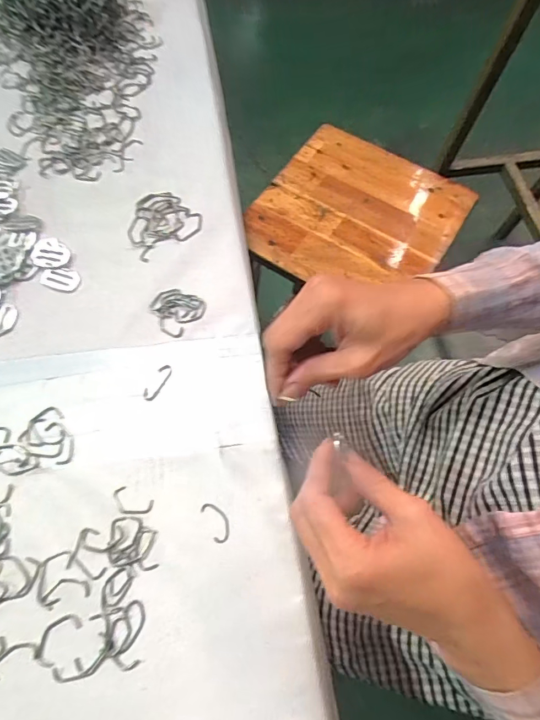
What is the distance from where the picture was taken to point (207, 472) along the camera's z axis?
1.159ft

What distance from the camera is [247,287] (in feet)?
1.400

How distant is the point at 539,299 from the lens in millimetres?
304

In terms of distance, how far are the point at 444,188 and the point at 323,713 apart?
0.708 metres

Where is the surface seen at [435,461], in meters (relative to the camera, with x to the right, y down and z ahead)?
(0.160, 0.099, 0.417)

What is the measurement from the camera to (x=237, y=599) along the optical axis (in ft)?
1.045

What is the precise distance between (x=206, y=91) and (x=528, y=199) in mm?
962

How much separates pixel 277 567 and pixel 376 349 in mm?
185

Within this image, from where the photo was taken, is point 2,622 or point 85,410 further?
point 85,410

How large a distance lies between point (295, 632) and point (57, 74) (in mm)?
652

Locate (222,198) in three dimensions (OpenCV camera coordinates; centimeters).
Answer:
(-5.1, -17.4, 46.8)

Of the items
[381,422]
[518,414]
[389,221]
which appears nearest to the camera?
[518,414]

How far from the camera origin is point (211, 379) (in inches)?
15.23

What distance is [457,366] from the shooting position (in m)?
0.469

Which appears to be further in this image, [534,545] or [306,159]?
[306,159]

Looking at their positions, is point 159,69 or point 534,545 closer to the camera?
point 534,545

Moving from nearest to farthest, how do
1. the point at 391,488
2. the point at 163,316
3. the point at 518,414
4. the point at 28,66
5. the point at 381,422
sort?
the point at 391,488 → the point at 518,414 → the point at 163,316 → the point at 381,422 → the point at 28,66

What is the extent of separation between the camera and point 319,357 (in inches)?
11.11

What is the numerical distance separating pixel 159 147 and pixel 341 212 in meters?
0.295

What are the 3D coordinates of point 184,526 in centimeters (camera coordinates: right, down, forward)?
(-6.7, 13.1, 33.5)

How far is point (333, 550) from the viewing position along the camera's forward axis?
0.736ft

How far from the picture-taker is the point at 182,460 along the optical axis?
1.175 ft

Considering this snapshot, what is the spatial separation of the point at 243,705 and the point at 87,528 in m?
0.168
